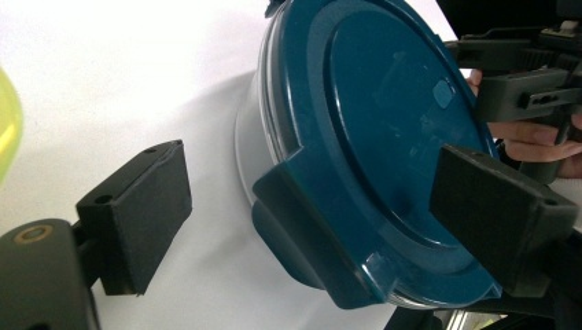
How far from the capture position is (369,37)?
12.7 cm

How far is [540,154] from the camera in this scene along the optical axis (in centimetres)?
20.8

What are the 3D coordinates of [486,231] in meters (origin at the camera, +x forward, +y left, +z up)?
(0.078, -0.052, -0.018)

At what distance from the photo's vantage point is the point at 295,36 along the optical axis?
10.3 centimetres

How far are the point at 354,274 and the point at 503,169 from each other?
4.9 cm

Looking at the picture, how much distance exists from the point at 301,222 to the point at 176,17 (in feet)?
0.443

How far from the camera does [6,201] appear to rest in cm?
9.7

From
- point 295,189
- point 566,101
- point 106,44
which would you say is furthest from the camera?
point 566,101

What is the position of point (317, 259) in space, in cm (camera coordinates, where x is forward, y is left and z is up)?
(9.0, -0.8, -2.8)

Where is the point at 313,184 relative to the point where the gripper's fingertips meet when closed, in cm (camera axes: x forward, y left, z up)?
(-2.1, -0.2, -1.0)

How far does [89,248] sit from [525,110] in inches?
7.69

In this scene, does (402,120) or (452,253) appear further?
(402,120)

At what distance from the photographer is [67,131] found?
0.372 feet

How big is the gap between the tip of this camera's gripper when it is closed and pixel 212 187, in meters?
0.056

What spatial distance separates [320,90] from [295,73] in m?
0.011

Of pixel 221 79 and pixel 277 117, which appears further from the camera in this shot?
pixel 221 79

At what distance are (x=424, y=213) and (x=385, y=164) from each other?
0.85 inches

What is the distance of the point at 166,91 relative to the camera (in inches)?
5.59

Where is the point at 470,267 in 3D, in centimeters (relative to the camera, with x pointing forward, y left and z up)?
(10.3, -6.2, -3.5)

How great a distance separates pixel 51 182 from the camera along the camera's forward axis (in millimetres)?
106

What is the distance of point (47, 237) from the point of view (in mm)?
61

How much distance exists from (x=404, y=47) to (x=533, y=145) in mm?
139

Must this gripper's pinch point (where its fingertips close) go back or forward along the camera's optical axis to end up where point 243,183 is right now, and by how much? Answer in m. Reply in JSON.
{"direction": "forward", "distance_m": 0.041}

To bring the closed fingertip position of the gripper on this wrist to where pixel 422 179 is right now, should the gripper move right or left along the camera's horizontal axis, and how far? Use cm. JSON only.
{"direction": "right", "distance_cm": 4.1}

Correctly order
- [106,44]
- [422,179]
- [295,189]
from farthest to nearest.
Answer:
[106,44] → [422,179] → [295,189]

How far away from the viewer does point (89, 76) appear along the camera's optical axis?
124 millimetres

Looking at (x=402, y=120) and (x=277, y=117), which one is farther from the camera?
(x=402, y=120)
